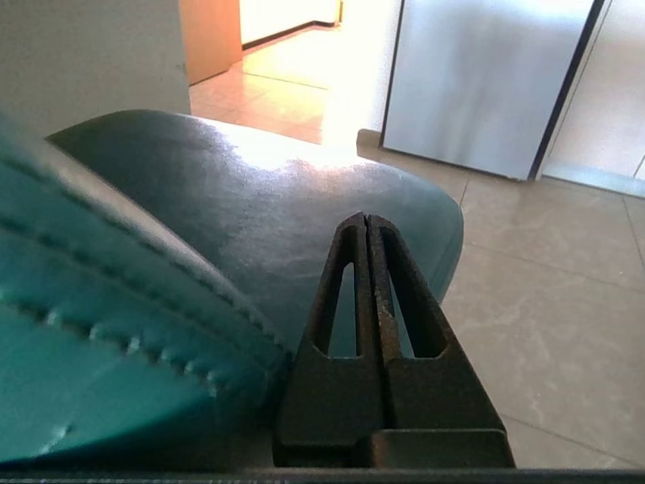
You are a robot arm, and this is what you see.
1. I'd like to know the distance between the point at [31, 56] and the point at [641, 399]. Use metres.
1.29 m
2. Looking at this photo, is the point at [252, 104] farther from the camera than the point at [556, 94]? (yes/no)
Yes
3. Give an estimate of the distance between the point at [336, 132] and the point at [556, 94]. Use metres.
0.92 m
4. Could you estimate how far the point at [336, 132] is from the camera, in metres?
2.02 m
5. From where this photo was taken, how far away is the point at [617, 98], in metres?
1.52 m
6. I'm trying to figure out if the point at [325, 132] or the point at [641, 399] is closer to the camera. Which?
The point at [641, 399]
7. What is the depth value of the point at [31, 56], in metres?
0.51 m
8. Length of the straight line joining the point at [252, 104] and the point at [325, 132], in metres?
0.47 m
